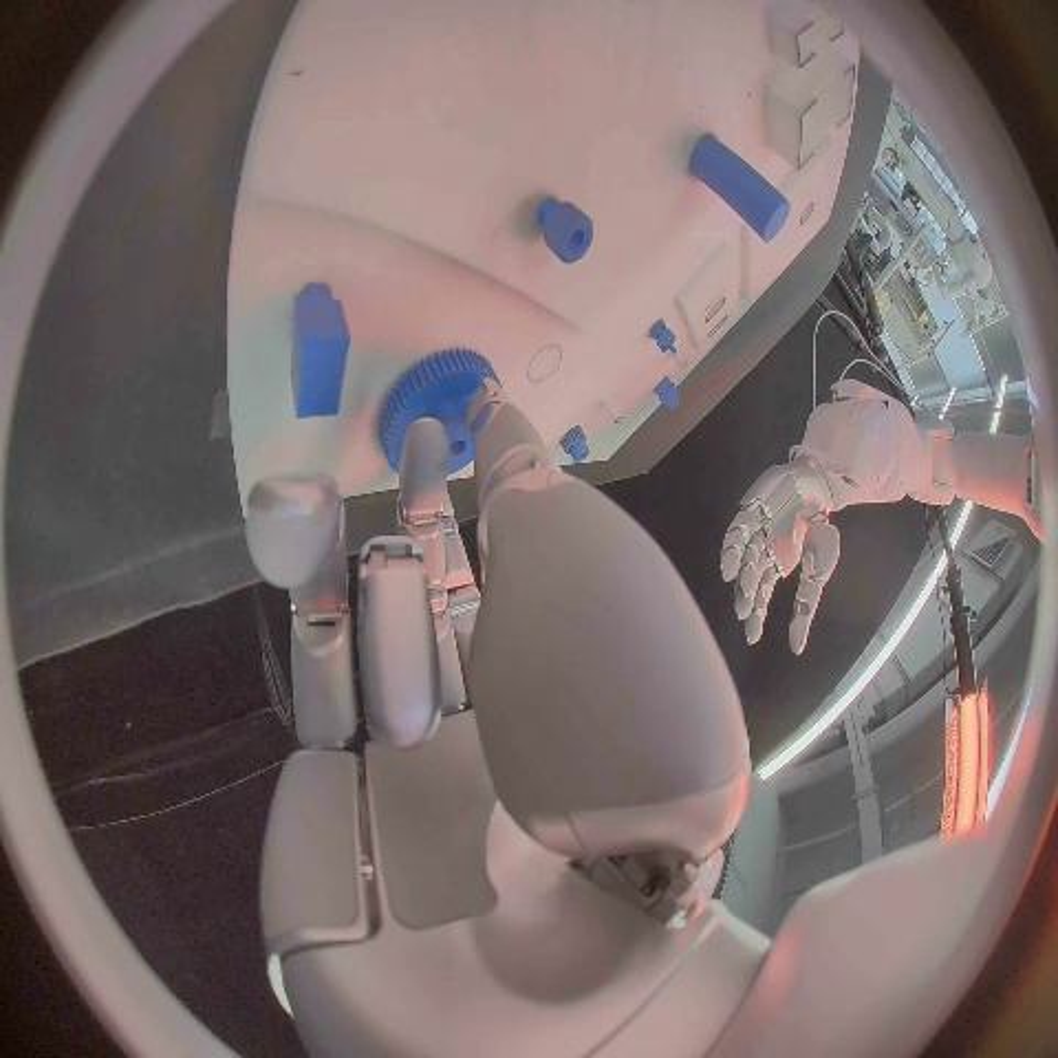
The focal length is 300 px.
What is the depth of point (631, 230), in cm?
9.8
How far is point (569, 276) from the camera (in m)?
0.104
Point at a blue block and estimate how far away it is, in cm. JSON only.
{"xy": [320, 331], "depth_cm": 5.8}
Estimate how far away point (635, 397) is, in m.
0.282
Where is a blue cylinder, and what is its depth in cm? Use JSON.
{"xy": [567, 230], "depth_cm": 6.8}
